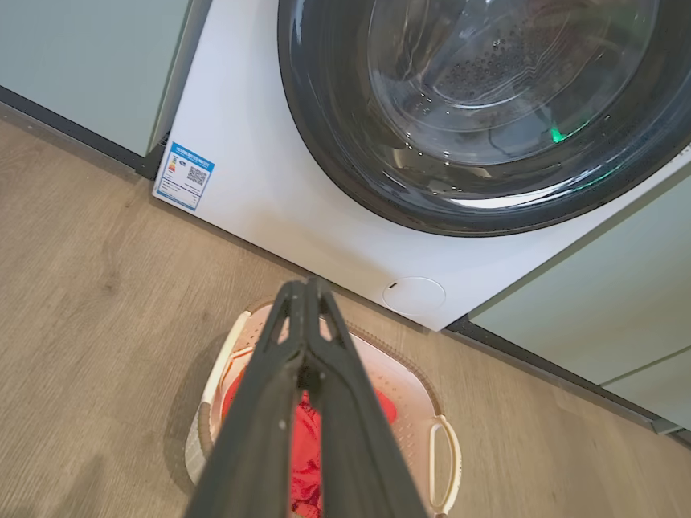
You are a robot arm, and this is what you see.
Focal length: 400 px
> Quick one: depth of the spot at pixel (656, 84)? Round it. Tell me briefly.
The camera is separated from the spot at pixel (656, 84) by 0.44 m.
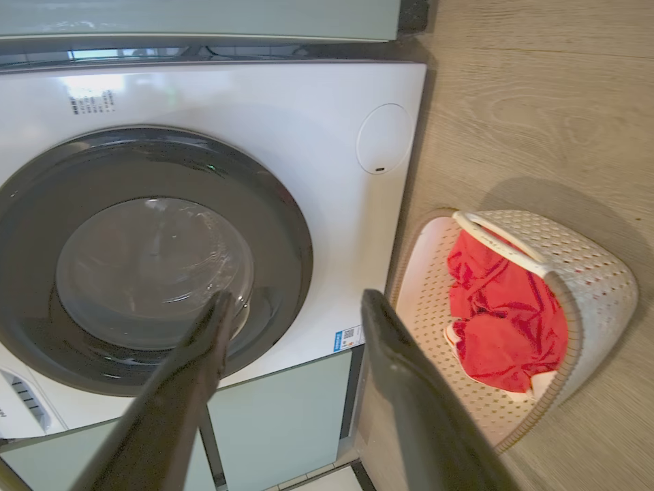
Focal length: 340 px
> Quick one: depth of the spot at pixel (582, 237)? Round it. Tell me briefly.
The camera is separated from the spot at pixel (582, 237) by 0.41 m.
